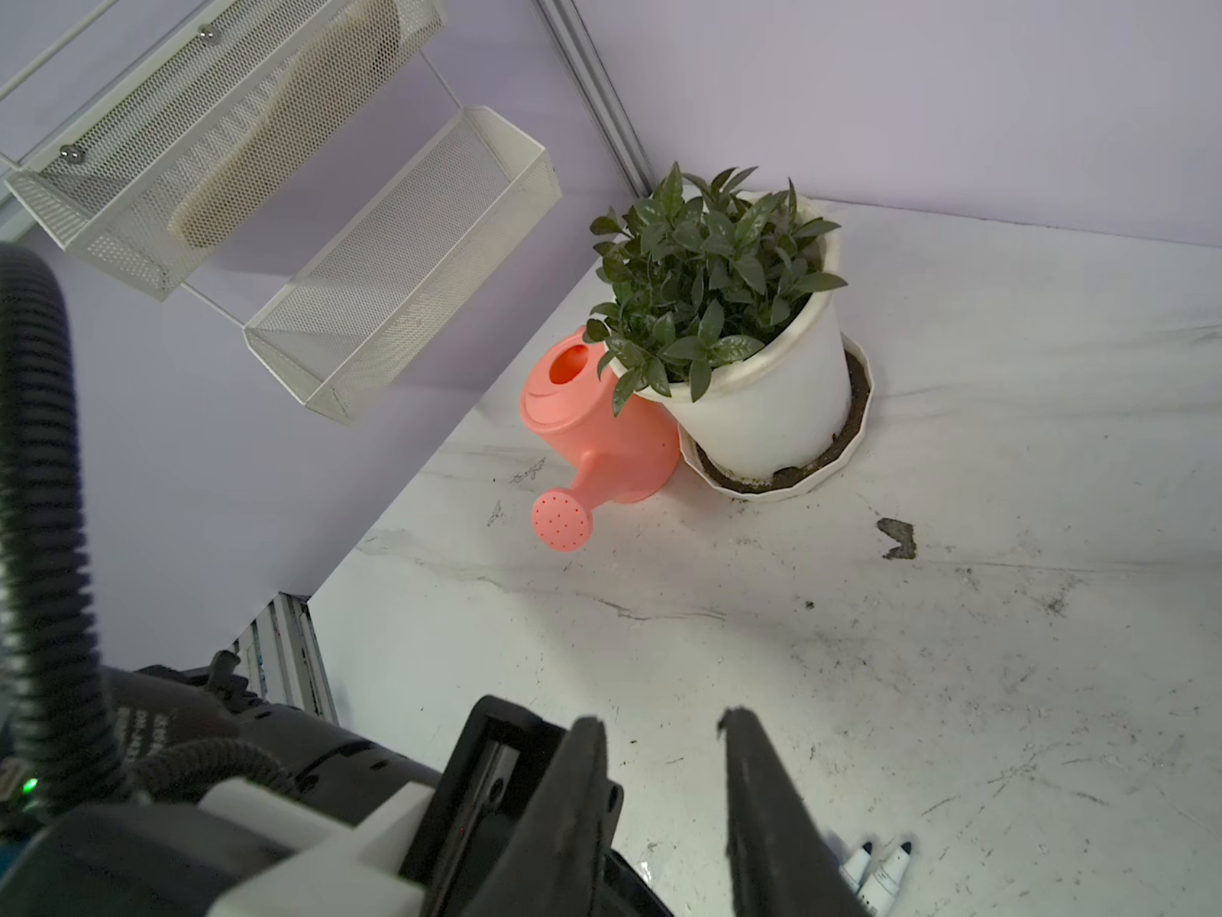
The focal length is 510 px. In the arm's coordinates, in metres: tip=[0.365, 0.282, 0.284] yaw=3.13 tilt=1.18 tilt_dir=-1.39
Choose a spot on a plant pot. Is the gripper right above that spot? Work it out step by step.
Plant pot: at (767, 418)
Spot straight below the gripper: (869, 841)
Error right in the picture ≈ -0.001 m
Error up in the picture ≈ 0.208 m
Picture right, in the arm's axes = (cos(yaw), sin(yaw)) = (cos(3.13), sin(3.13)) = (-1.000, 0.012)
Picture up, in the arm's axes = (-sin(yaw), cos(yaw)) = (-0.012, -1.000)
Move = error right × picture right + error up × picture up = -0.001 × (-1.000, 0.012) + 0.208 × (-0.012, -1.000) = (-0.001, -0.208) m
Goal = tip + move = (0.365, 0.282) + (-0.001, -0.208) = (0.364, 0.074) m
Length of the move = √((-0.001)² + (-0.208)²) = 0.208 m
Lined up (within 0.02 m)? 0.208 ≥ 0.02, so no
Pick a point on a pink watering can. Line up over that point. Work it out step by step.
Pink watering can: at (619, 450)
Spot straight below the gripper: (869, 841)
Error right in the picture ≈ -0.124 m
Error up in the picture ≈ 0.237 m
Picture right, in the arm's axes = (cos(yaw), sin(yaw)) = (cos(3.13), sin(3.13)) = (-1.000, 0.012)
Picture up, in the arm's axes = (-sin(yaw), cos(yaw)) = (-0.012, -1.000)
Move = error right × picture right + error up × picture up = -0.124 × (-1.000, 0.012) + 0.237 × (-0.012, -1.000) = (0.121, -0.238) m
Goal = tip + move = (0.365, 0.282) + (0.121, -0.238) = (0.486, 0.044) m
Length of the move = √(0.121² + (-0.238)²) = 0.267 m
Lined up to begin with (within 0.02 m)? 0.267 ≥ 0.02, so no
